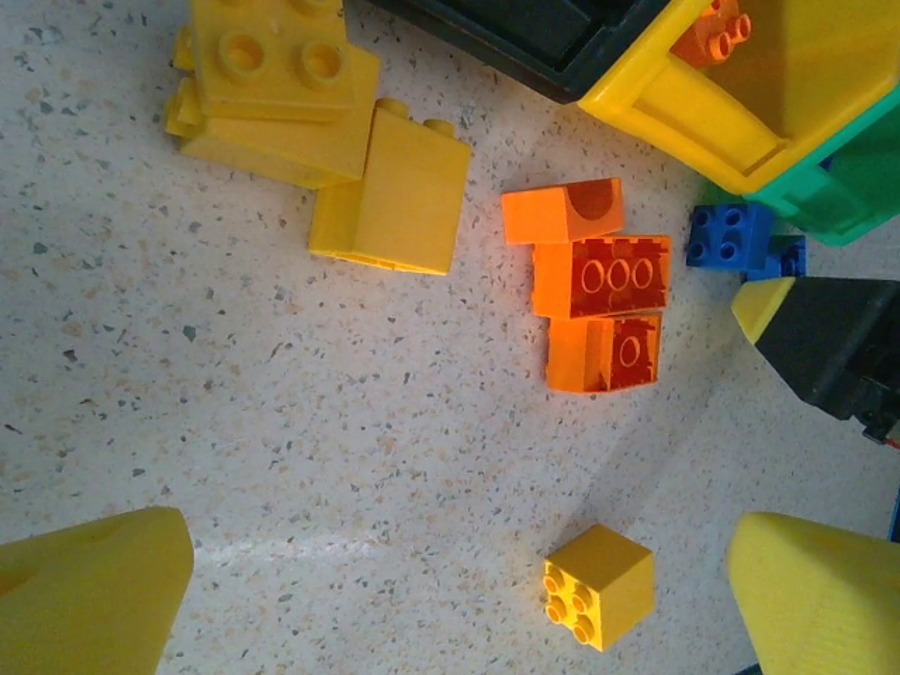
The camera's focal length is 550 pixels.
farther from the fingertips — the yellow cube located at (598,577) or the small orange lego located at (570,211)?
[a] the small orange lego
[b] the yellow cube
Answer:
b
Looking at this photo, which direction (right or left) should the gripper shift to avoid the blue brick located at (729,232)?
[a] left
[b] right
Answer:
a
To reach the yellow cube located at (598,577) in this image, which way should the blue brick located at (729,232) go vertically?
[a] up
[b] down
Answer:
b
